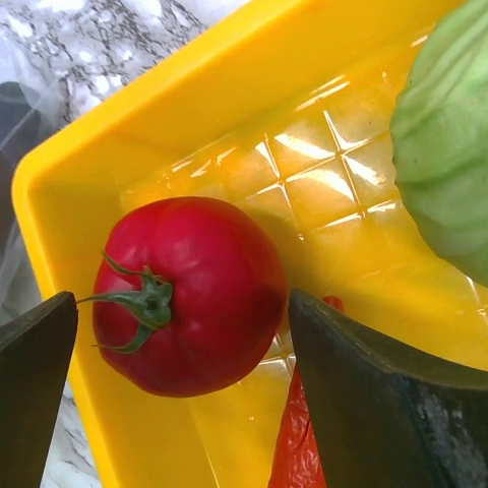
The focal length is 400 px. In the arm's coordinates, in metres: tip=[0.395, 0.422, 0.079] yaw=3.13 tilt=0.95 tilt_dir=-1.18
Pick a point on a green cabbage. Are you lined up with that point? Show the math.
Green cabbage: pixel (455, 119)
Where the gripper would land if it went straight down: (181, 298)
Offset right in the image ≈ 0.084 m
Offset up in the image ≈ 0.049 m
Image right, in the arm's axes = (cos(yaw), sin(yaw)) = (cos(3.13), sin(3.13)) = (-1.000, 0.012)
Image up, in the arm's axes = (-sin(yaw), cos(yaw)) = (-0.012, -1.000)
Move = offset right × image right + offset up × image up = 0.084 × (-1.000, 0.012) + 0.049 × (-0.012, -1.000) = (-0.085, -0.048) m
Goal = tip + move = (0.395, 0.422) + (-0.085, -0.048) = (0.310, 0.374) m
Distance to move = √((-0.085)² + (-0.048)²) = 0.098 m
Lined up (within 0.02 m)? 0.098 ≥ 0.02, so no
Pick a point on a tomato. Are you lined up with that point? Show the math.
Tomato: pixel (189, 297)
Where the gripper would land if it went straight down: (181, 298)
Offset right in the image ≈ 0.010 m
Offset up in the image ≈ 0.003 m
Image right, in the arm's axes = (cos(yaw), sin(yaw)) = (cos(3.13), sin(3.13)) = (-1.000, 0.012)
Image up, in the arm's axes = (-sin(yaw), cos(yaw)) = (-0.012, -1.000)
Move = offset right × image right + offset up × image up = 0.010 × (-1.000, 0.012) + 0.003 × (-0.012, -1.000) = (-0.010, -0.003) m
Goal = tip + move = (0.395, 0.422) + (-0.010, -0.003) = (0.385, 0.419) m
Distance to move = √((-0.010)² + (-0.003)²) = 0.010 m
Lined up (within 0.02 m)? 0.010 < 0.02, so yes
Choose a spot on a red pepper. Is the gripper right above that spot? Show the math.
Red pepper: pixel (295, 465)
Where the gripper would land if it went straight down: (181, 298)
Offset right in the image ≈ 0.035 m
Offset up in the image ≈ -0.069 m
Image right, in the arm's axes = (cos(yaw), sin(yaw)) = (cos(3.13), sin(3.13)) = (-1.000, 0.012)
Image up, in the arm's axes = (-sin(yaw), cos(yaw)) = (-0.012, -1.000)
Move = offset right × image right + offset up × image up = 0.035 × (-1.000, 0.012) + (-0.069) × (-0.012, -1.000) = (-0.034, 0.069) m
Goal = tip + move = (0.395, 0.422) + (-0.034, 0.069) = (0.361, 0.491) m
Distance to move = √((-0.034)² + 0.069²) = 0.077 m
Lined up (within 0.02 m)? 0.077 ≥ 0.02, so no
